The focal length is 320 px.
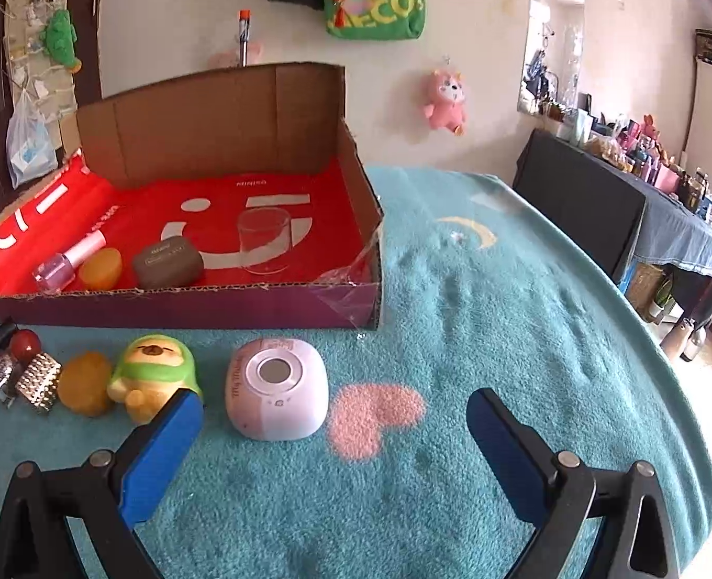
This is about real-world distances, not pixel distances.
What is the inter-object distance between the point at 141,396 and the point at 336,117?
1.088 feet

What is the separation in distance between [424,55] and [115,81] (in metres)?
1.237

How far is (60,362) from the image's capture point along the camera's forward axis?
0.134 meters

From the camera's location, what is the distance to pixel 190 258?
194 mm

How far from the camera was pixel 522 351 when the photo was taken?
0.177 meters

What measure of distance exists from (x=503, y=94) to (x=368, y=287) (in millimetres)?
1293

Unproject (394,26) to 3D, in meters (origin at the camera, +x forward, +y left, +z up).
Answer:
(0.755, -0.138, 0.827)

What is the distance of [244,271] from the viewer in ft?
0.700

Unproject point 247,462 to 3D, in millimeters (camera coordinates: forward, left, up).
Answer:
(117, 45, -74)

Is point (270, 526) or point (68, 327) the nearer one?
point (270, 526)

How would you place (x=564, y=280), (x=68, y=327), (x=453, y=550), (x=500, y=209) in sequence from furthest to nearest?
(x=500, y=209), (x=564, y=280), (x=68, y=327), (x=453, y=550)

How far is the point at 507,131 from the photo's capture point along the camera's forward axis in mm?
1104

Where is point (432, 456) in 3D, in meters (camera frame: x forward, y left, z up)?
(0.126, -0.035, -0.073)

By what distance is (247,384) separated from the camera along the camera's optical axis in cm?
12.3

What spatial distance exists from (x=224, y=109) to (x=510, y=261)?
338 millimetres

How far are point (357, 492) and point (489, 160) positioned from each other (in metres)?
1.363

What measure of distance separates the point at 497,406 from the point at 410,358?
0.082 metres

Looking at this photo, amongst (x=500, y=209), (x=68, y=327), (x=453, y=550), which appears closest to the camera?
(x=453, y=550)

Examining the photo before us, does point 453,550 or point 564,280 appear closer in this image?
point 453,550

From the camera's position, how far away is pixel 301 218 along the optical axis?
280mm

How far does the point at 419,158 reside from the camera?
3.878 ft

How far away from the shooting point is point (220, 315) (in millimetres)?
158

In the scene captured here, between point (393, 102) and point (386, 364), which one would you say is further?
point (393, 102)
